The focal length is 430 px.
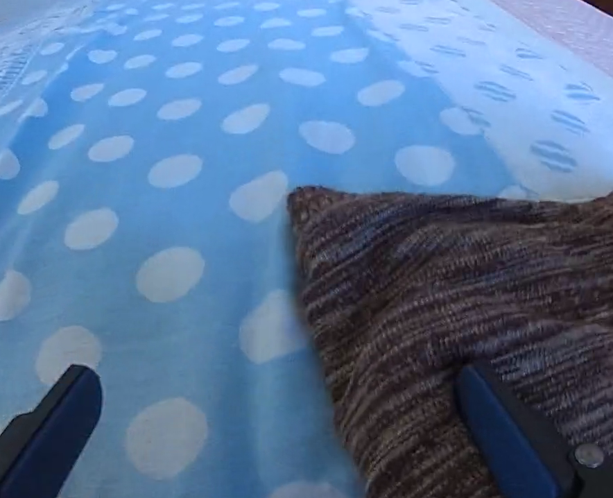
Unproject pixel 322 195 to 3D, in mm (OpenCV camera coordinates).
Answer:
(7, -22, 177)

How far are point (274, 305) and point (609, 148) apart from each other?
240mm

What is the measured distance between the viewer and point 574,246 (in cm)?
14.2

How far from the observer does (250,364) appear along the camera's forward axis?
14.2 centimetres

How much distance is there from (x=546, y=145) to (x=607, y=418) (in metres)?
0.175

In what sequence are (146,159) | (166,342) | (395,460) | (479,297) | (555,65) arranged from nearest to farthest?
(395,460) < (479,297) < (166,342) < (146,159) < (555,65)

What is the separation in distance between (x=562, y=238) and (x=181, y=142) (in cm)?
20.8

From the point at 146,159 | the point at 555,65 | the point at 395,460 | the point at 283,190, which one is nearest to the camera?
the point at 395,460

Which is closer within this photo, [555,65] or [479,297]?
[479,297]

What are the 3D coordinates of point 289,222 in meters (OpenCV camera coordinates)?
(-0.007, -0.011, 0.185)

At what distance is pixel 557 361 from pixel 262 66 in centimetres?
28.3

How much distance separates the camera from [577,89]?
28.1 centimetres

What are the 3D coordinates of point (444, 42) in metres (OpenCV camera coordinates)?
(0.126, -0.182, 0.332)

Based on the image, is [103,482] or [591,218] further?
[591,218]

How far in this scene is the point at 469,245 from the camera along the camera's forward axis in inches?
5.39

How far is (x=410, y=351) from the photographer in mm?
114

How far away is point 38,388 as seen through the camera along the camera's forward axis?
0.135 metres

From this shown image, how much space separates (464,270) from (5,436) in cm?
13.5

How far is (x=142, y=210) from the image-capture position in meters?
0.201

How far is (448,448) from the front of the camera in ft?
0.307

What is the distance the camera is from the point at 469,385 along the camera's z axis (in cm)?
9.8

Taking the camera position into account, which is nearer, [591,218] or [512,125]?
[591,218]

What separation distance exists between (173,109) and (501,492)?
0.279 meters
